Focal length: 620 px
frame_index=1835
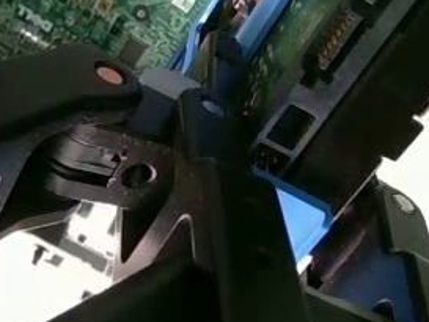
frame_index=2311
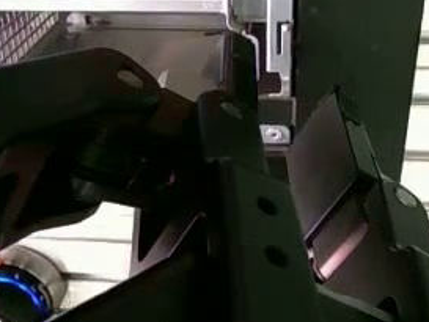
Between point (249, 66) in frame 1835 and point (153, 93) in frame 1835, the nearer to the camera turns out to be point (153, 93) in frame 1835.
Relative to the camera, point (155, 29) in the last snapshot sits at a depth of 36.2 cm.
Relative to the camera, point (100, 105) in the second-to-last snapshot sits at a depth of 10.6 cm.
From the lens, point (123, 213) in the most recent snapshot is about 44.9 cm away.
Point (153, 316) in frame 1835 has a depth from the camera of 7.6 cm.
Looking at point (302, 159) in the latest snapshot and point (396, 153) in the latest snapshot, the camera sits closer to point (302, 159) in the latest snapshot.
